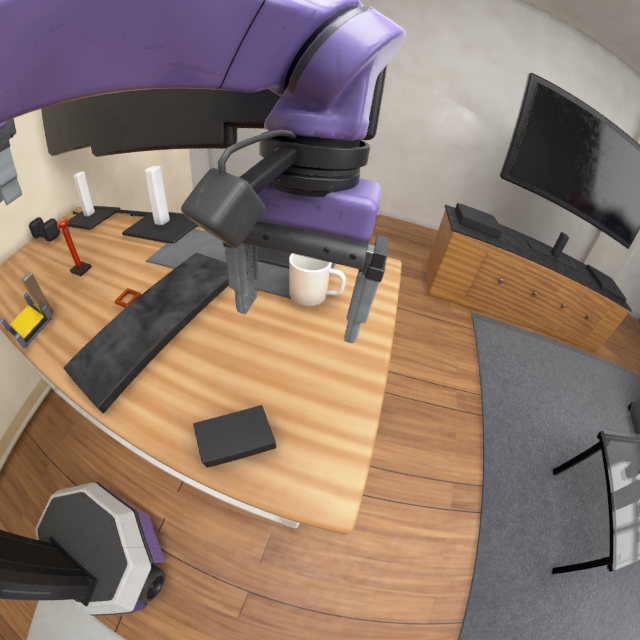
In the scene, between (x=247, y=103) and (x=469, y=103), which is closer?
(x=247, y=103)

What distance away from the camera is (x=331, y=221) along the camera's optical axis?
166 mm

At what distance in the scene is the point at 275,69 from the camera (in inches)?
3.68

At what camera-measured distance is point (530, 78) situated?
86.4 centimetres

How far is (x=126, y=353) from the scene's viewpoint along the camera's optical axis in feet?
1.447

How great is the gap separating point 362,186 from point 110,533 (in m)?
1.097

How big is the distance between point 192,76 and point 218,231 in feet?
0.217

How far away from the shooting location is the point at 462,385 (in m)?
1.395

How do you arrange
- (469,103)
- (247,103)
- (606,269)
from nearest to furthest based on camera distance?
(247,103) < (469,103) < (606,269)

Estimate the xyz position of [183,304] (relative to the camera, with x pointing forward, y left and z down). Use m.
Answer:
(0.544, 0.285, -0.032)

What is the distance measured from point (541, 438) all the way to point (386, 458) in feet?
3.112

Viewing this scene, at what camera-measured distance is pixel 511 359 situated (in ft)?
5.046

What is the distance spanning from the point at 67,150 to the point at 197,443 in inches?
47.13

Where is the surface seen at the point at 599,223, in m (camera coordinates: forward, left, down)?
(1.218, -1.975, -0.682)

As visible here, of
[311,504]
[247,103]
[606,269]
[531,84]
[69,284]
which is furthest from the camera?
[606,269]

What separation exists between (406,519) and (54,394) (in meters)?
1.868

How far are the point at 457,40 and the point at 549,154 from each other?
4.763 ft

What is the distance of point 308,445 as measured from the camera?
0.395 metres

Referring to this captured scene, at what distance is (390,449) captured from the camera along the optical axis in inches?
44.43

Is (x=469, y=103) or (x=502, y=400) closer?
(x=502, y=400)

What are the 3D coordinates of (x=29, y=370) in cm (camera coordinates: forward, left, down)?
(88.9, 149.2, 25.9)

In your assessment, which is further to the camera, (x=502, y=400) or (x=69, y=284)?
(x=502, y=400)

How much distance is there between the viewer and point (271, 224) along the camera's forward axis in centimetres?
17.9
